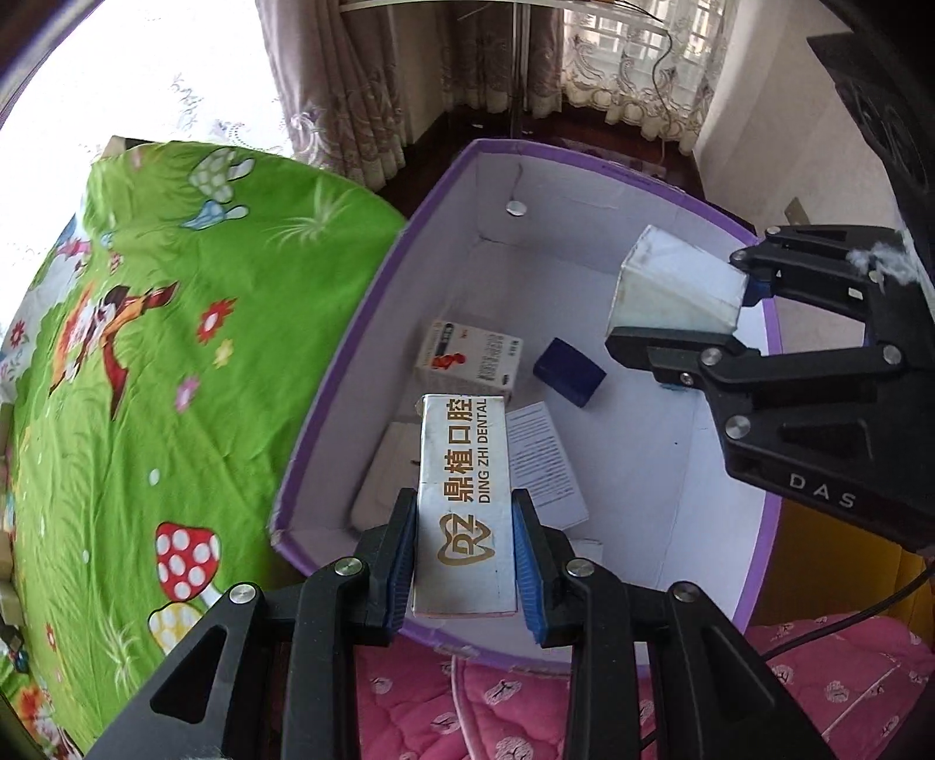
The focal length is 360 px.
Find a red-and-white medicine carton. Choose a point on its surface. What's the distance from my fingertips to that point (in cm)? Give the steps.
Where the fingertips would meet: at (459, 497), depth ≈ 13.1 cm
Red-and-white medicine carton: at (470, 360), depth ≈ 23.9 cm
Forward = object depth - fingertip depth = 23.9 - 13.1 = 10.8 cm
Right of the fingertips ≈ 0.8 cm
Down from the fingertips ≈ -6.3 cm
Total distance = sqrt(forward^2 + right^2 + down^2) = sqrt(10.8^2 + 0.8^2 + (-6.3)^2) = 12.5 cm
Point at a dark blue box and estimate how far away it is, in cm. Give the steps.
Position in the image: (570, 371)
Edges: (543, 353), (595, 391)
Size in the image = sqrt((595 - 543)^2 + (391 - 353)^2) = 64 px
Real size ≈ 4.8 cm
Depth = focal length * real size / size in the image = 360 * 4.8 / 64 = 27.0 cm
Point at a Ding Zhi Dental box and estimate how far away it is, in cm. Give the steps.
Position in the image: (464, 502)
Edges: (418, 506), (511, 506)
Size in the image = 511 - 418 = 93 px
Real size ≈ 2.9 cm
Depth = focal length * real size / size in the image = 360 * 2.9 / 93 = 11.2 cm
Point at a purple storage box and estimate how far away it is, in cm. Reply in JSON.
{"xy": [332, 377], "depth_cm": 16.4}
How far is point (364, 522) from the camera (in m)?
0.219
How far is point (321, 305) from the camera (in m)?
0.181
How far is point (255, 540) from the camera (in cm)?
14.3
